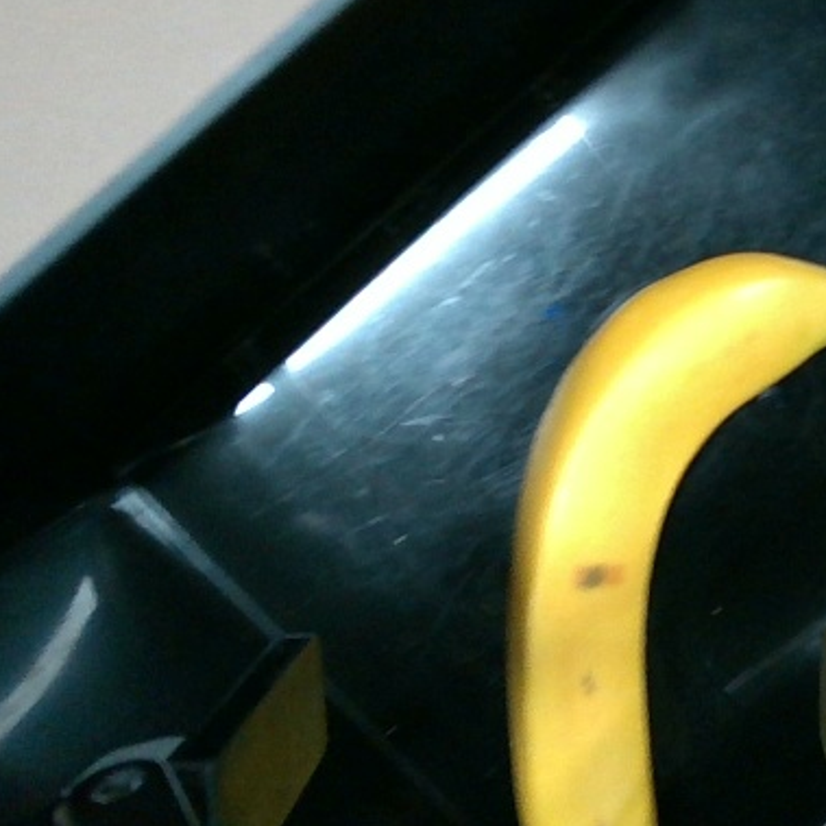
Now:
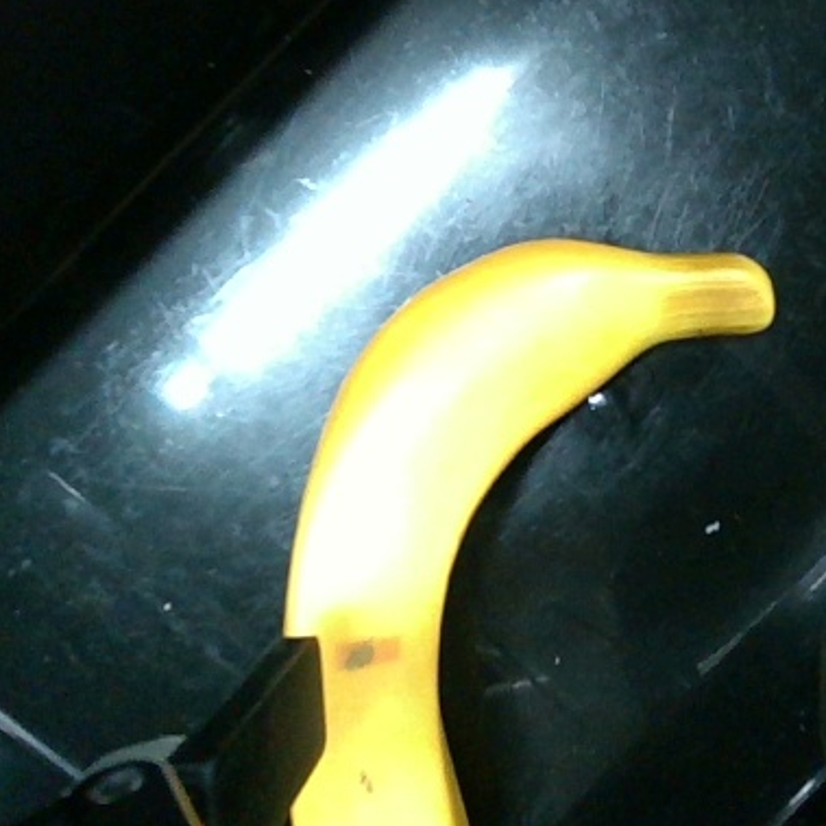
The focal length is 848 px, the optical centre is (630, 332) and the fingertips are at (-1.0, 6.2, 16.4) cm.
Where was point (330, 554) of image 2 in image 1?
[575, 491]
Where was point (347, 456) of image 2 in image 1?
[593, 413]
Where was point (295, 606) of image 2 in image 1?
[543, 533]
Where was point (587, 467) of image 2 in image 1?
[756, 446]
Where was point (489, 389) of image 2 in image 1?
[708, 368]
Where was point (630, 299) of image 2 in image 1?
[819, 304]
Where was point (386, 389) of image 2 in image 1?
[627, 362]
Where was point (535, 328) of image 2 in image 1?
[746, 321]
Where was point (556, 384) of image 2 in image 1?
[756, 370]
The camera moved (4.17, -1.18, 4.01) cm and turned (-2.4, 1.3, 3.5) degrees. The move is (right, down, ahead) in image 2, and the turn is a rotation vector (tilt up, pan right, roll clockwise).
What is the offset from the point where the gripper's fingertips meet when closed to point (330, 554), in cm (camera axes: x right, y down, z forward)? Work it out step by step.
Same point in image 1: (575, 491)
Lens distortion: small
Without the rotation = (575, 491) rotated by (2.4, -1.3, -3.5) degrees = (565, 458)
Parallax in x = 565 - 330 = 235 px
Pixels from centre = 565 - 630 = -65 px
Depth = (focal length * move right - pixels from centre * move ahead) / parallax = (848 * 4.17 - (-65) * 4.01) / 235 = (3536.16 - (-260.65)) / 235 = 3796.81 / 235 = 16.2 cm
Right of the camera = (x - centre x) * depth / focal length = (330 - 630) * 16.2 / 848 = -5.7 cm
Down from the camera = (y - centre y) * depth / focal length = (554 - 332) * 16.2 / 848 = 4.2 cm
Offset = (right, down, depth) - fingertips = (-5.7, 4.2, 16.2) - (-1.0, 6.2, 16.4) = (-4.7, -2.0, -0.2) cm
Between the fingers? no
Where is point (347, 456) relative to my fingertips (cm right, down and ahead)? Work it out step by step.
Same point in image 1: (593, 413)
Lens distortion: small
Without the rotation = (593, 413) rotated by (2.4, -1.3, -3.5) degrees = (578, 380)
Parallax in x = 578 - 347 = 231 px
Pixels from centre = 578 - 630 = -52 px
Depth = (focal length * move right - pixels from centre * move ahead) / parallax = (848 * 4.17 - (-52) * 4.01) / 231 = (3536.16 - (-208.52)) / 231 = 3744.68 / 231 = 16.2 cm
Right of the camera = (x - centre x) * depth / focal length = (347 - 630) * 16.2 / 848 = -5.4 cm
Down from the camera = (y - centre y) * depth / focal length = (456 - 332) * 16.2 / 848 = 2.4 cm
Offset = (right, down, depth) - fingertips = (-5.4, 2.4, 16.2) - (-1.0, 6.2, 16.4) = (-4.4, -3.8, -0.2) cm
Between the fingers? no
